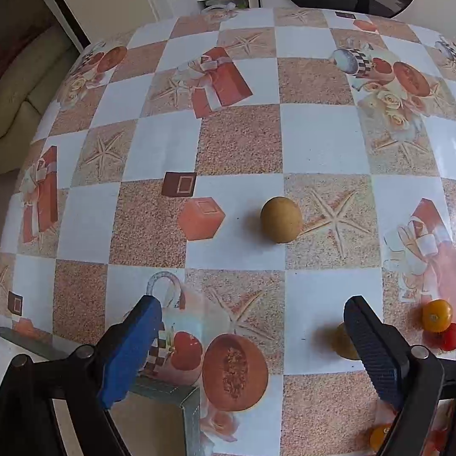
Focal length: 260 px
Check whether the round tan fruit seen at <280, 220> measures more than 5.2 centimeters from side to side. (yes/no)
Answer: No
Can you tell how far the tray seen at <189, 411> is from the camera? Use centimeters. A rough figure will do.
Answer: 11 centimeters.
